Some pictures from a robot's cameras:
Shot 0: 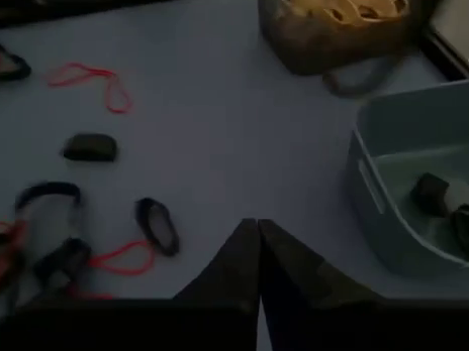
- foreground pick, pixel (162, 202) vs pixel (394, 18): pixel (162, 202)
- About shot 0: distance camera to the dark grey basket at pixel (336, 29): 38 cm
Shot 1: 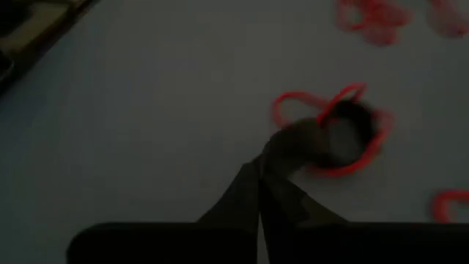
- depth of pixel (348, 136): 16 cm
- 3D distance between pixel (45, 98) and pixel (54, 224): 9 cm
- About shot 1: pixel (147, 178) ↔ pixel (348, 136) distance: 13 cm
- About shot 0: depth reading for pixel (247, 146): 35 cm
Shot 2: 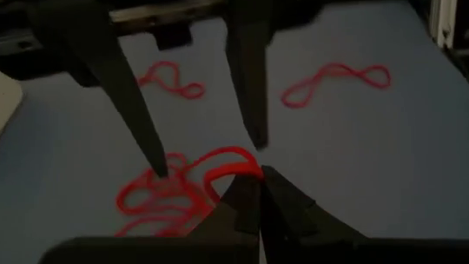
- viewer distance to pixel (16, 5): 11 cm
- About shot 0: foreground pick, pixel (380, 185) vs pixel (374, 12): pixel (380, 185)
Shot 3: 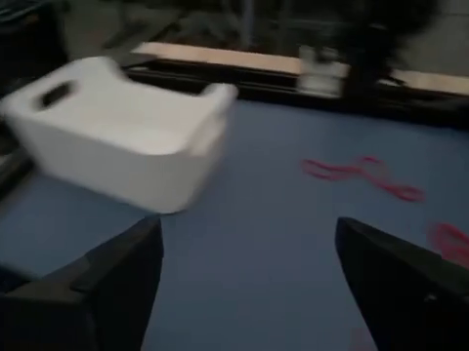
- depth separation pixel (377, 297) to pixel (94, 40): 270 cm
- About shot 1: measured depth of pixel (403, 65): 20 cm
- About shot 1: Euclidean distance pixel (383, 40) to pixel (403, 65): 3 cm
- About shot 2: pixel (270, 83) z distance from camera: 33 cm
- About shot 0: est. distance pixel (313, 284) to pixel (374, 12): 41 cm
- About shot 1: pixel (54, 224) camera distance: 12 cm
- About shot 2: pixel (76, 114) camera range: 32 cm
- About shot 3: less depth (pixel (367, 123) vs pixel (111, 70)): pixel (111, 70)
